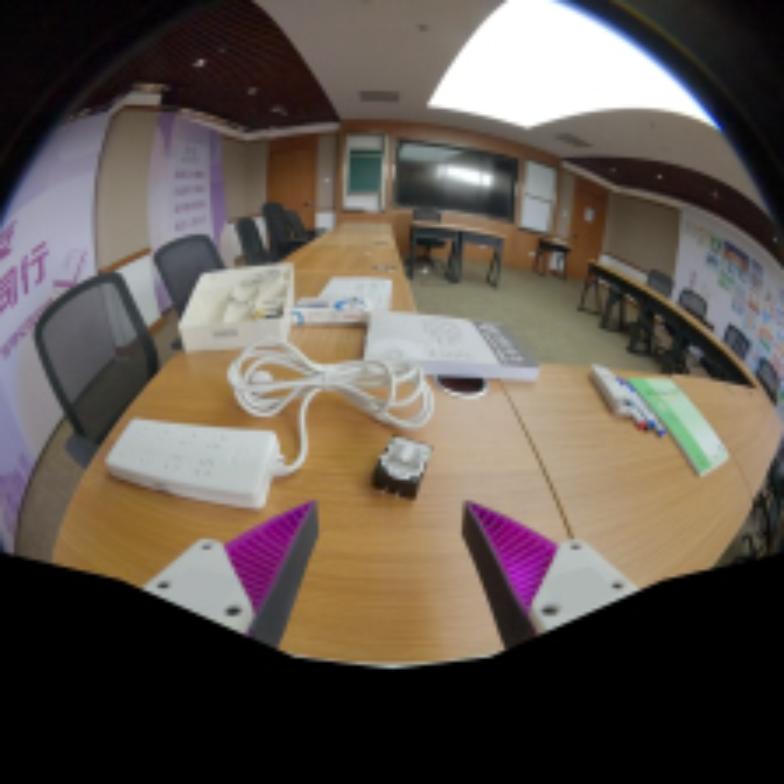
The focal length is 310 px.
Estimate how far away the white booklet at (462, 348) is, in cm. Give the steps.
Actual span ≈ 28.3 cm
Edges: (369, 337), (533, 357)
Apparent span = √((533 - 369)² + (357 - 337)²) = 165 px
Depth = focal length · actual span / apparent span = 310 · 28.3 / 165 = 53.2 cm
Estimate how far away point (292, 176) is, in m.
4.21
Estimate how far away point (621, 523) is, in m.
0.24
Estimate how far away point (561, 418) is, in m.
0.40
